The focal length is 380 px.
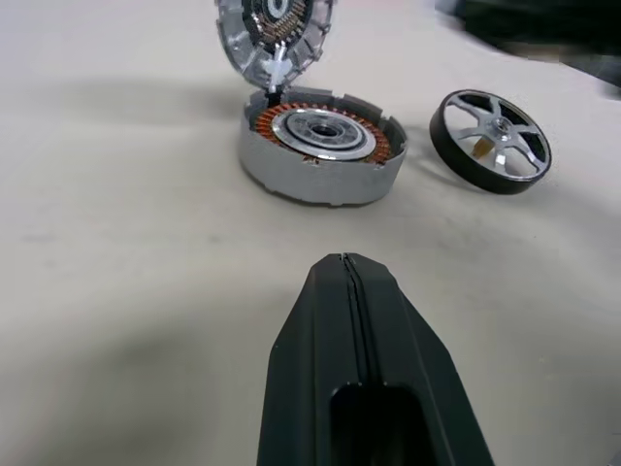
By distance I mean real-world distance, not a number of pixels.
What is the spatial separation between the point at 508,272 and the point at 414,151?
113 millimetres

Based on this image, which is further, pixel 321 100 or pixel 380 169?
pixel 321 100

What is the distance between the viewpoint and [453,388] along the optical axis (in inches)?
2.38

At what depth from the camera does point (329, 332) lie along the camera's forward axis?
65 millimetres

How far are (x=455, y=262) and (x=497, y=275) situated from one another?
2.0 centimetres

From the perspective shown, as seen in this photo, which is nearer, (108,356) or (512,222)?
(108,356)

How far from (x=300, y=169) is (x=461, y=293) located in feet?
0.303

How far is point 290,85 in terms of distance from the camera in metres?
0.239

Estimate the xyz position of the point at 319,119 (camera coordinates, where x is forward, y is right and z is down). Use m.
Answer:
(0.223, 0.006, -0.066)

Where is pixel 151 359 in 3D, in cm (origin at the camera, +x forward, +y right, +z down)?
(12.0, -5.0, 4.1)

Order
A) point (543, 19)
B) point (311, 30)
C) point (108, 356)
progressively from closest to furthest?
1. point (108, 356)
2. point (543, 19)
3. point (311, 30)

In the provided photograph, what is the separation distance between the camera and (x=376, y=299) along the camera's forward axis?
2.80 inches

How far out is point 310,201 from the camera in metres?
0.191

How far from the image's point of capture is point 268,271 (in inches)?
6.22

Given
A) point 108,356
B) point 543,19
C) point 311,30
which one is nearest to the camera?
point 108,356

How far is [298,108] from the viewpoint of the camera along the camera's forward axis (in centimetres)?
23.2

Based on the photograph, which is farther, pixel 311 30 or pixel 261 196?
pixel 311 30

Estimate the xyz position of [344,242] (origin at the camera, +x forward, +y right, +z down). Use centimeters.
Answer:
(18.1, 1.7, 0.5)

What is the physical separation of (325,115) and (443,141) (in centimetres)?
7.8

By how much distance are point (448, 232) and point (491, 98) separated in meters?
0.133

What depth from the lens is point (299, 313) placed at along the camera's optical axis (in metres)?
0.076

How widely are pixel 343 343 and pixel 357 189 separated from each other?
13.6 cm

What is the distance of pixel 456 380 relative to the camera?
0.062 meters
